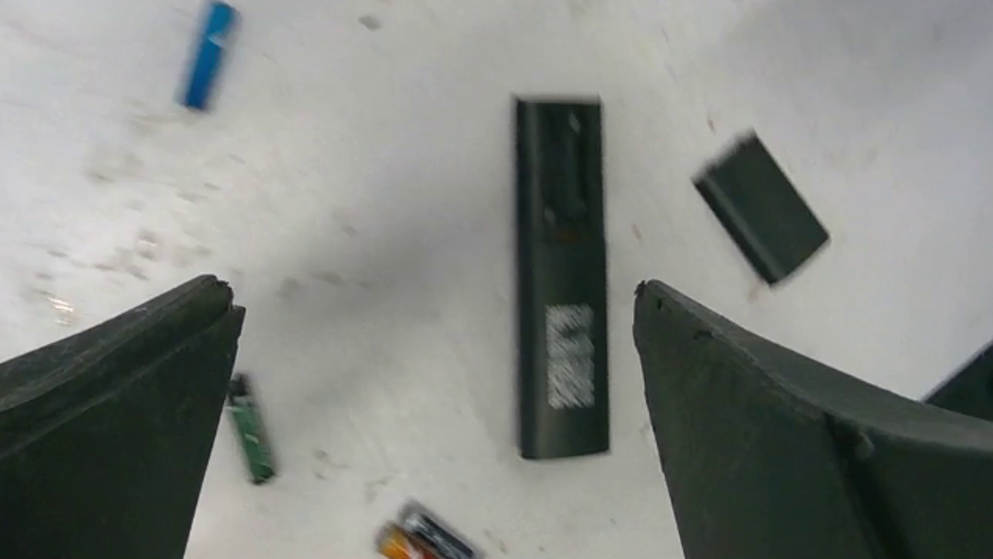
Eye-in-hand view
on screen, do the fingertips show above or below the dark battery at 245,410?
The fingertips appear above the dark battery at 245,410 in the image.
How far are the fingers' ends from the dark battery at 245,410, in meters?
The dark battery at 245,410 is located 0.145 m from the end effector's fingertips.
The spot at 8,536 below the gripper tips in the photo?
Yes.
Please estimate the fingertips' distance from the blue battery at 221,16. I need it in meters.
The blue battery at 221,16 lies roughly 0.172 m from the fingertips.
